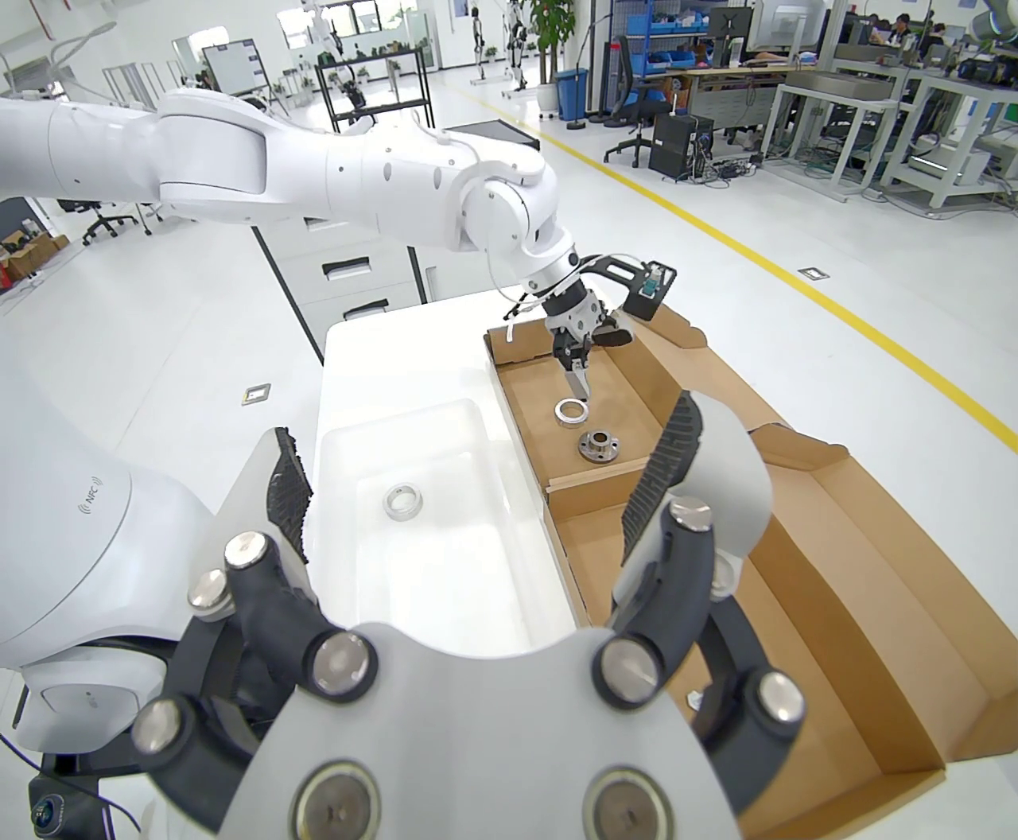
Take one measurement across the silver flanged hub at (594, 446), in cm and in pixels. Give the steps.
Actual span ≈ 5.6 cm
Endpoints: (578, 446), (619, 446)
Span in pixels = 619 − 578 = 41 px
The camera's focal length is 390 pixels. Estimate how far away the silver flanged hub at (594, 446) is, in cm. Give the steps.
Depth = focal length × actual span ÷ span in pixels = 390 × 5.6 ÷ 41 = 53.3 cm
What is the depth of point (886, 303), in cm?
175.3
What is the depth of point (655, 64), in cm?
392.3
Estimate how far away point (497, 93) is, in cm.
496.7
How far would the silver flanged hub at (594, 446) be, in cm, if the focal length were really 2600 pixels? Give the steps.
Depth = focal length × actual span ÷ span in pixels = 2600 × 5.6 ÷ 41 = 355.1 cm
